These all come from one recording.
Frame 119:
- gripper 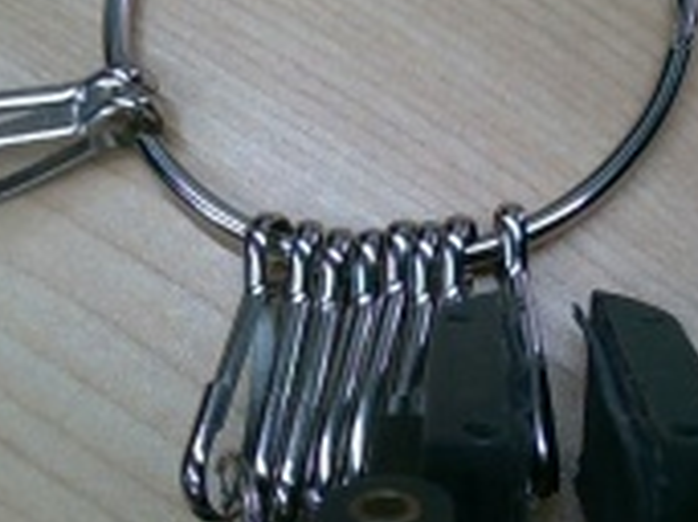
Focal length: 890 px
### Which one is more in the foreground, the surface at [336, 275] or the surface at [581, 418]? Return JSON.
{"result": "surface at [581, 418]"}

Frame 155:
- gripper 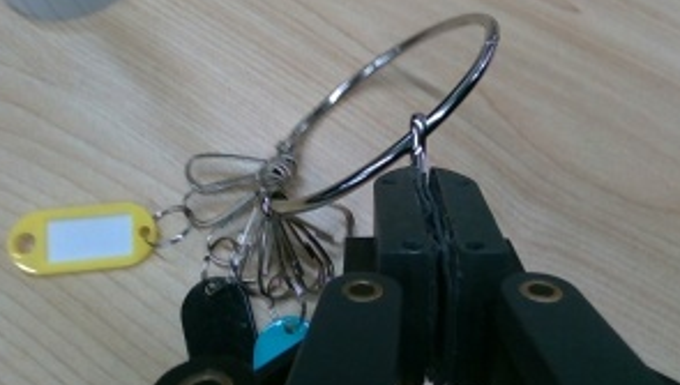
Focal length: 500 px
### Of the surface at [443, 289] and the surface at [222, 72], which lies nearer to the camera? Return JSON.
{"result": "surface at [443, 289]"}

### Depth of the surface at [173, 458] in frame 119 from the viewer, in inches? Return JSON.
{"result_in": 4.6}

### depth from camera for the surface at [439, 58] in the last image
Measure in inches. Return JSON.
{"result_in": 7.8}

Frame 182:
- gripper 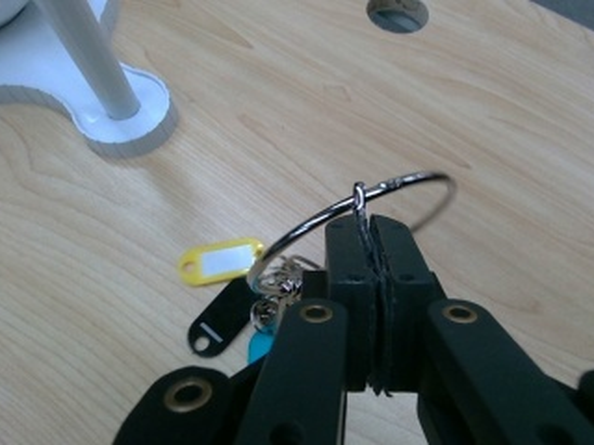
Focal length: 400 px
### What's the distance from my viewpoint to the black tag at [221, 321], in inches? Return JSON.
{"result_in": 8.3}

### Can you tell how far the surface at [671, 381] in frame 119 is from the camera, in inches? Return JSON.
{"result_in": 3.0}

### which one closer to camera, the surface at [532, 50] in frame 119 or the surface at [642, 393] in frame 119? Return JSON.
{"result": "surface at [642, 393] in frame 119"}

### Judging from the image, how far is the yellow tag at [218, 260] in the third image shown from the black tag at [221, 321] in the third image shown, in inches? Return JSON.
{"result_in": 1.3}

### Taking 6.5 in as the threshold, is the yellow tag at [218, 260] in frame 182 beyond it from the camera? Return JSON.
{"result": true}

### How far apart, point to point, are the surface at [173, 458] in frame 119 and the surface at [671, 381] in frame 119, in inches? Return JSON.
{"result_in": 2.6}

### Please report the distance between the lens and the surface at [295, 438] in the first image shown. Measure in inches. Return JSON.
{"result_in": 4.3}

